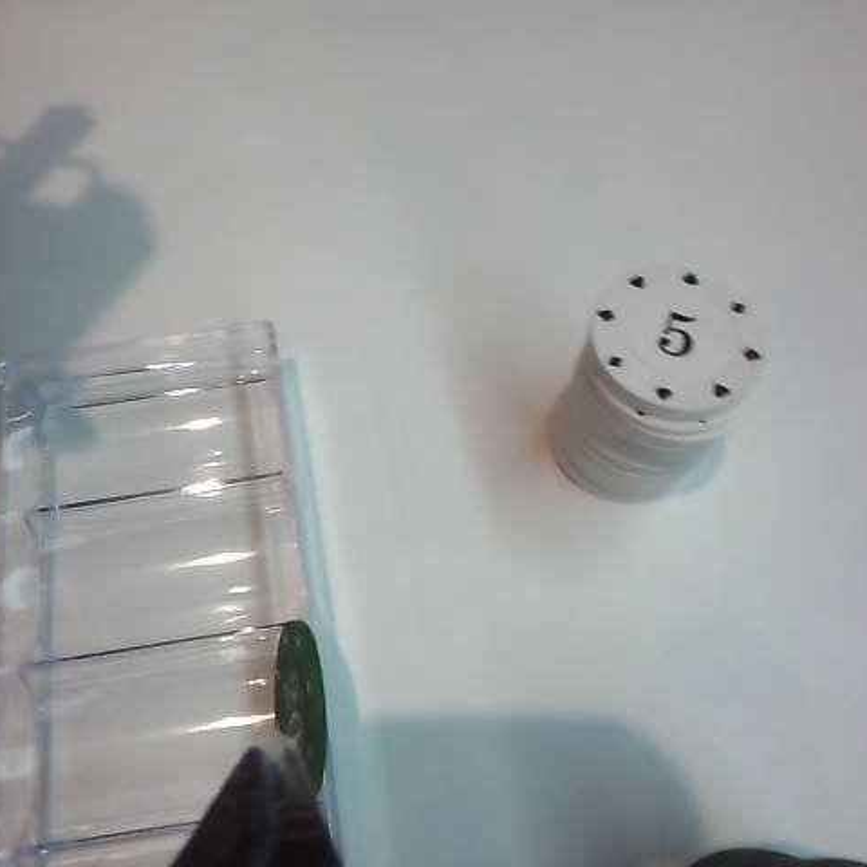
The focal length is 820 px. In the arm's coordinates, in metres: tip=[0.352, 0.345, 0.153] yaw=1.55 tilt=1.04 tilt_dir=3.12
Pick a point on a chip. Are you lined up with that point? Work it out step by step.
Chip: at (302, 707)
Where the gripper would land, going straight down: (309, 810)
Gap right in the image ≈ -0.001 m
Gap up in the image ≈ 0.019 m
Image right, in the arm's axes = (cos(yaw), sin(yaw)) = (cos(1.55), sin(1.55)) = (0.021, 1.000)
Image up, in the arm's axes = (-sin(yaw), cos(yaw)) = (-1.000, 0.021)
Move = gap right × image right + gap up × image up = -0.001 × (0.021, 1.000) + 0.019 × (-1.000, 0.021) = (-0.019, -0.001) m
Goal = tip + move = (0.352, 0.345) + (-0.019, -0.001) = (0.333, 0.344) m
Distance to move = √((-0.019)² + (-0.001)²) = 0.019 m
Lined up (within 0.02 m)? 0.019 < 0.02, so yes
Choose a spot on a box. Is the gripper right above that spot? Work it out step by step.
Box: at (139, 490)
Where the gripper would land, going straight down: (309, 810)
Gap right in the image ≈ -0.053 m
Gap up in the image ≈ 0.081 m
Image right, in the arm's axes = (cos(yaw), sin(yaw)) = (cos(1.55), sin(1.55)) = (0.021, 1.000)
Image up, in the arm's axes = (-sin(yaw), cos(yaw)) = (-1.000, 0.021)
Move = gap right × image right + gap up × image up = -0.053 × (0.021, 1.000) + 0.081 × (-1.000, 0.021) = (-0.082, -0.051) m
Goal = tip + move = (0.352, 0.345) + (-0.082, -0.051) = (0.270, 0.294) m
Distance to move = √((-0.082)² + (-0.051)²) = 0.097 m
Lined up (within 0.02 m)? 0.097 ≥ 0.02, so no
